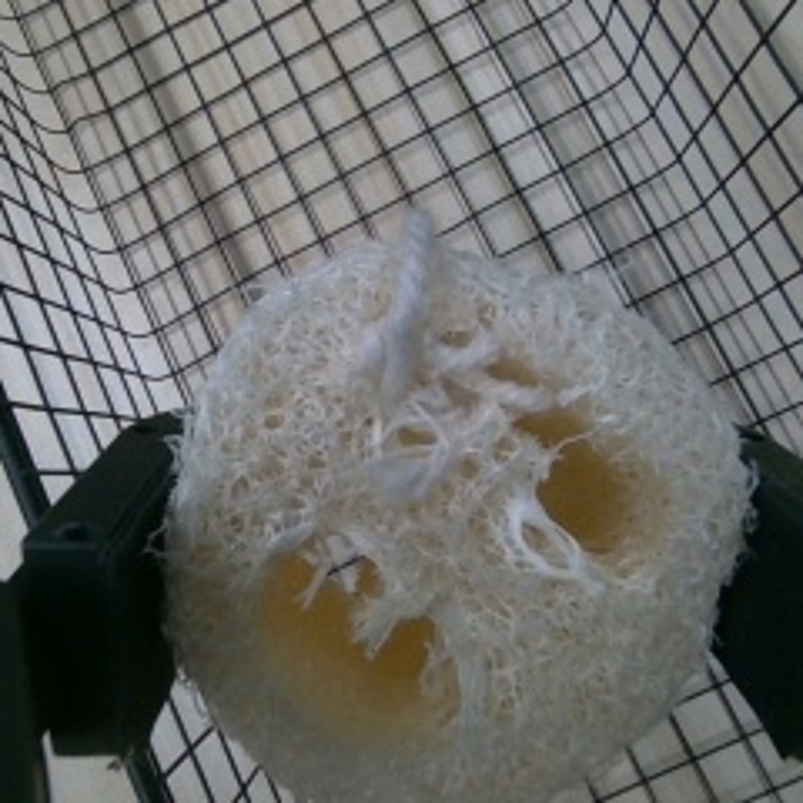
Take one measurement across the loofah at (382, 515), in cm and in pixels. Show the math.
Actual span ≈ 5.1 cm
Opposite edges: (180, 444), (710, 631)
Apparent span = √((710 − 180)² + (631 − 444)²) = 562 px
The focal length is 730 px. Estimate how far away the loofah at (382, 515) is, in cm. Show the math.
Distance from the camera = focal length × actual span ÷ apparent span = 730 × 5.1 ÷ 562 = 6.6 cm
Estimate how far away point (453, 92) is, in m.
0.193
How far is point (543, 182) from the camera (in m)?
0.188
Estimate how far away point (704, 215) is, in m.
0.183
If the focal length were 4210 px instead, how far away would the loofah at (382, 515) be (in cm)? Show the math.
Distance from the camera = focal length × actual span ÷ apparent span = 4210 × 5.1 ÷ 562 = 38.2 cm
